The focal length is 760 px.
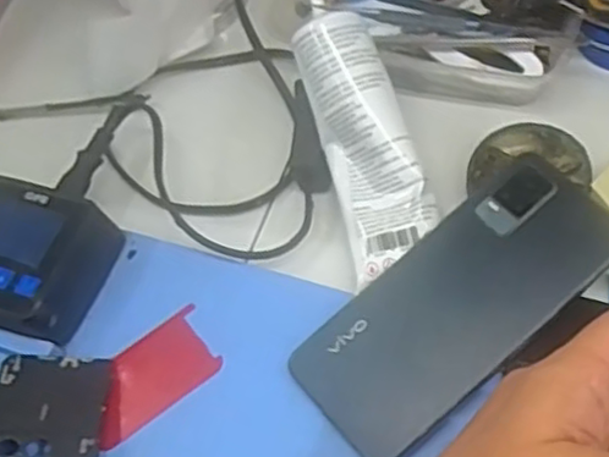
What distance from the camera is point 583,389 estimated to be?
0.740 feet

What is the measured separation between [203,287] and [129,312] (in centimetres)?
3.7

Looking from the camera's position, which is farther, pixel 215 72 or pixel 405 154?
pixel 215 72

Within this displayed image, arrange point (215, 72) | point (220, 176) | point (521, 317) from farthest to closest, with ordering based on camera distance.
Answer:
point (215, 72) → point (220, 176) → point (521, 317)

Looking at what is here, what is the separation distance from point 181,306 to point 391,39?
0.187 meters

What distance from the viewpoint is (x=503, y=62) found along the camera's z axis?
1.372ft

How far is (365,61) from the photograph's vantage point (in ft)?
1.273

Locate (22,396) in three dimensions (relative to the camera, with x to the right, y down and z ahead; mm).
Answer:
(-124, 77, 363)

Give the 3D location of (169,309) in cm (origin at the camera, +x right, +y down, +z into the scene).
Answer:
(-6.5, 4.2, 39.5)

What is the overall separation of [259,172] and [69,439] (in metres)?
0.168

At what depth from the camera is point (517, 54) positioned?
1.349ft

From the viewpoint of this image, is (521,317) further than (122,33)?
No

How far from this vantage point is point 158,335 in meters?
0.386

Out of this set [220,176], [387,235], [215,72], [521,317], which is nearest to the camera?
[521,317]

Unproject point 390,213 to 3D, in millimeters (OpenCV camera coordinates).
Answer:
(43, -7, 379)

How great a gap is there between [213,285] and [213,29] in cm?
17.1

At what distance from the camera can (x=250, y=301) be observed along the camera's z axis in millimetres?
392

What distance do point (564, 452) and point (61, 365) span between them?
25.1 centimetres

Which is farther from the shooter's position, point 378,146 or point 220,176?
point 220,176

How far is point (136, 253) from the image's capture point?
1.368 feet

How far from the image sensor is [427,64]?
416mm

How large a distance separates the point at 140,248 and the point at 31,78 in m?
0.184

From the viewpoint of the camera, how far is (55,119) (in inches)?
18.69
